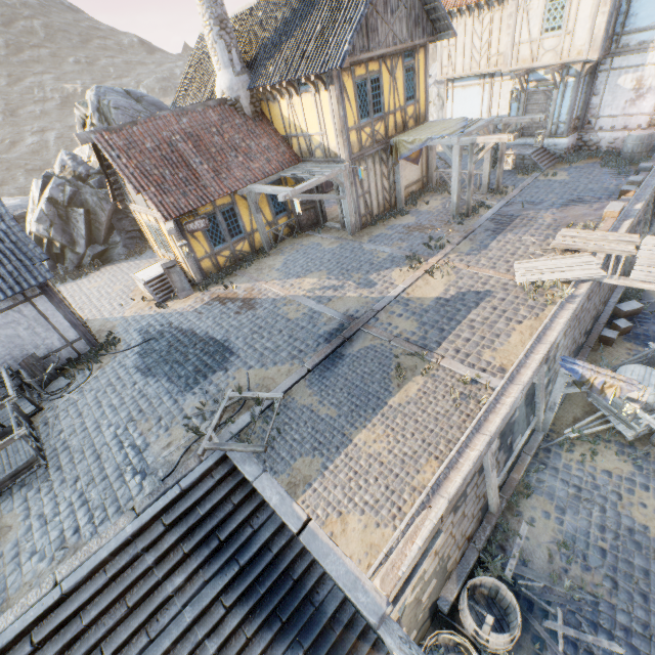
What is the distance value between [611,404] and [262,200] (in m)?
14.1

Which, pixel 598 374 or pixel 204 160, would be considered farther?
pixel 204 160

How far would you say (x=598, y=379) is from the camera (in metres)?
7.04

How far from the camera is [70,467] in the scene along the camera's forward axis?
7.64 meters

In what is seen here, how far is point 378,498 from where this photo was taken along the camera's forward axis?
5781 mm

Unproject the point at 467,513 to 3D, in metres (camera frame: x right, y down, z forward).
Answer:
(2.93, 3.90, 6.88)

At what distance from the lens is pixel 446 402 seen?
276 inches

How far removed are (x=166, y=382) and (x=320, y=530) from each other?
614 centimetres

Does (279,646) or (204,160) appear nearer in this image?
(279,646)

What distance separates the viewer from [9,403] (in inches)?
326

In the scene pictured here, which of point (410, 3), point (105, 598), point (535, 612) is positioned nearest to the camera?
point (105, 598)

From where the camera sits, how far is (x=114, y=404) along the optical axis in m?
9.02

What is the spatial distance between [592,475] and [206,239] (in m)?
14.4

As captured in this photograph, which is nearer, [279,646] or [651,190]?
[279,646]

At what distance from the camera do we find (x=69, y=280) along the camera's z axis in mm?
17156

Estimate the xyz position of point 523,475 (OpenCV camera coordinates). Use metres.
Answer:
(5.14, 3.88, 8.59)

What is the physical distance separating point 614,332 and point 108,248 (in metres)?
23.5

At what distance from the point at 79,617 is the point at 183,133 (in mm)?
14189

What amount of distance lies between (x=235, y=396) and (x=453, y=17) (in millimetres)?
22720

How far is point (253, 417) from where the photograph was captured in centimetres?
725

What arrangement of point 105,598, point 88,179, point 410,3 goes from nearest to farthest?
point 105,598 < point 410,3 < point 88,179

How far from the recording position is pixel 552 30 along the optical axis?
46.8 ft

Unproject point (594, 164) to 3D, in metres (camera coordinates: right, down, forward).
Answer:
(12.47, -7.64, 15.32)
